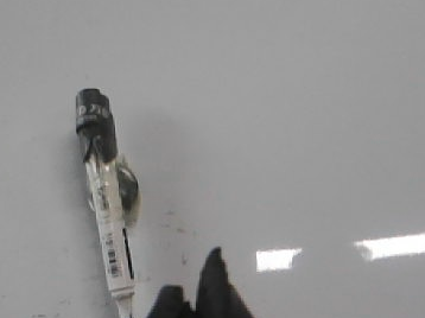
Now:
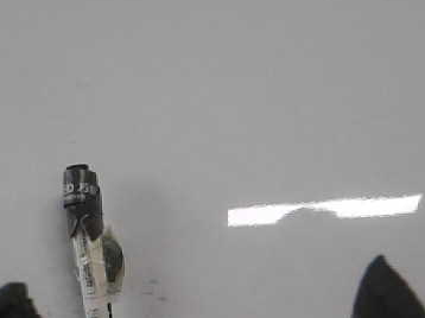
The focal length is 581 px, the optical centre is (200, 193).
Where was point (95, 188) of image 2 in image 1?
[107, 111]
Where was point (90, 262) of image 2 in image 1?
[104, 185]
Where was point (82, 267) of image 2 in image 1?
[96, 191]
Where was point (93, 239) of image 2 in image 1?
[106, 161]
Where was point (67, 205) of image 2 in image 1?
[79, 128]
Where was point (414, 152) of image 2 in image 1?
out of view
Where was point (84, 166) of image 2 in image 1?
[96, 90]
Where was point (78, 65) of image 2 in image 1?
[90, 4]
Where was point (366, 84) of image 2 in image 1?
[380, 8]
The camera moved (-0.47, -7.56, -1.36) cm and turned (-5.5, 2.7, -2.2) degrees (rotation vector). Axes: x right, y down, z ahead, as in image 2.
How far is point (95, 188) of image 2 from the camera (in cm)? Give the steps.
Match in image 1: (107, 111)
Lens distortion: small
Without the rotation = (107, 111) rotated by (5.5, -2.7, 2.2) degrees = (81, 48)
Disparity in y = 48 - 188 = -140 px
Pixels from centre = 48 - 193 = -145 px
Depth = (focal length * move down - pixels from centre * move ahead) / disparity = (581 * (-7.56) - (-145) * (-1.36)) / (-140) = (-4392.36 - 197.2) / (-140) = -4589.56 / (-140) = 32.8 cm
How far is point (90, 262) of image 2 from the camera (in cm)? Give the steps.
Match in image 1: (104, 185)
Lens distortion: small
Without the rotation = (104, 185) rotated by (5.5, -2.7, 2.2) degrees = (76, 124)
Disparity in y = 124 - 262 = -138 px
Pixels from centre = 124 - 193 = -69 px
Depth = (focal length * move down - pixels from centre * move ahead) / disparity = (581 * (-7.56) - (-69) * (-1.36)) / (-138) = (-4392.36 - 93.84) / (-138) = -4486.2 / (-138) = 32.5 cm
